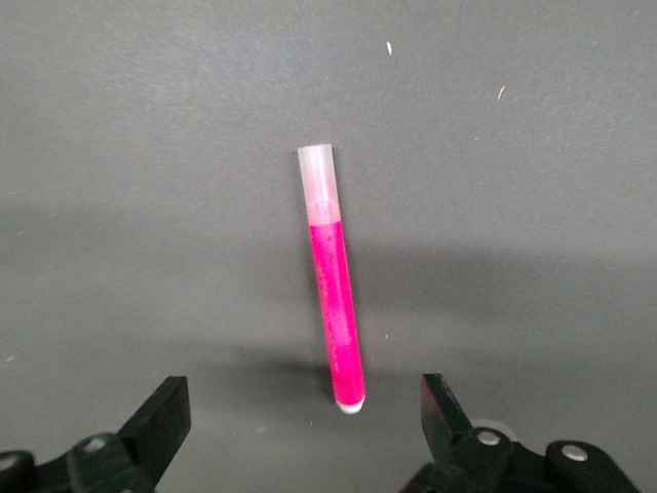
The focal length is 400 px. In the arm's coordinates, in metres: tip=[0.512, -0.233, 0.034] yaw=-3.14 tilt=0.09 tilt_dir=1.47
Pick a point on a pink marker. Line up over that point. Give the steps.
Pink marker: at (315, 158)
Going straight down, the gripper lands at: (312, 355)
Gap right in the picture: about 0.005 m
Gap up in the picture: about 0.100 m
Picture right, in the arm's axes = (cos(yaw), sin(yaw)) = (cos(-3.14), sin(-3.14)) = (-1.000, -0.002)
Picture up, in the arm's axes = (-sin(yaw), cos(yaw)) = (0.002, -1.000)
Move = gap right * picture right + gap up * picture up = 0.005 * (-1.000, -0.002) + 0.100 * (0.002, -1.000) = (-0.005, -0.100) m
Target = tip + move = (0.512, -0.233) + (-0.005, -0.100) = (0.507, -0.333) m
Distance to move = sqrt((-0.005)^2 + (-0.100)^2) = 0.100 m
Lined up before moving (within 0.02 m)? 0.100 >= 0.02, so no
